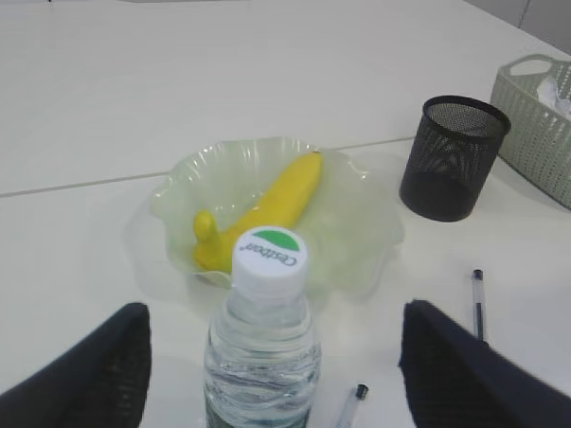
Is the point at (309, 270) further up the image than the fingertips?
Yes

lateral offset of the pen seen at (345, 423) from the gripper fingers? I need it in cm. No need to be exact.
Right by 5 centimeters

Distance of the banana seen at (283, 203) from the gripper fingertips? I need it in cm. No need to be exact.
31 centimeters

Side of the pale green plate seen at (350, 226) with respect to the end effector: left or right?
Right

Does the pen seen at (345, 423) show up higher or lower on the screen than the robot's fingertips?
Lower

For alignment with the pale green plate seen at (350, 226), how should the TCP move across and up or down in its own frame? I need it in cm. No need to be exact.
Right by 7 centimeters / down by 10 centimeters

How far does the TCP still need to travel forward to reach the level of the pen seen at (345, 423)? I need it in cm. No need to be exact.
15 centimeters

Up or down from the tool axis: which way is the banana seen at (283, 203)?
Down

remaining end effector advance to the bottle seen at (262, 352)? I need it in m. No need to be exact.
0.07 meters

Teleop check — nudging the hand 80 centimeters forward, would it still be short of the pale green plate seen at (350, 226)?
No

